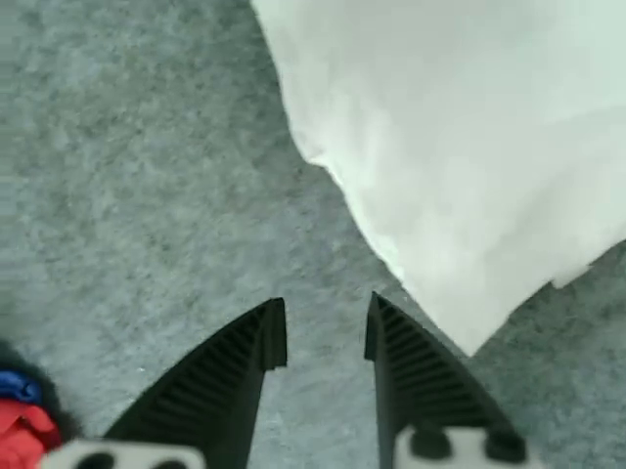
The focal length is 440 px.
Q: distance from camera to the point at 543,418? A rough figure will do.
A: The distance between the lens and the point at 543,418 is 22 centimetres.
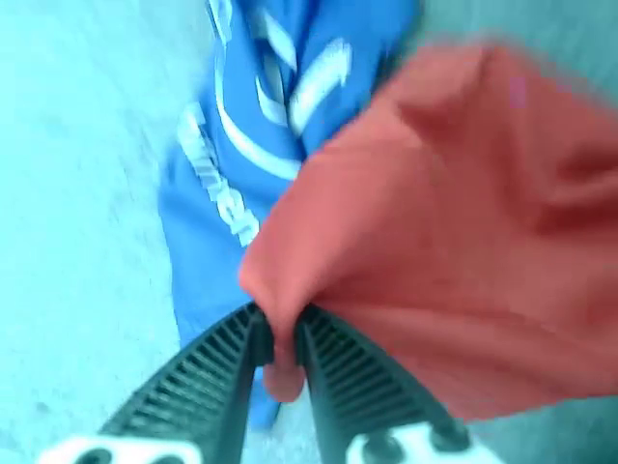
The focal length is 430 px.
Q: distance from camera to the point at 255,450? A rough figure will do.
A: The distance between the lens and the point at 255,450 is 28 centimetres.
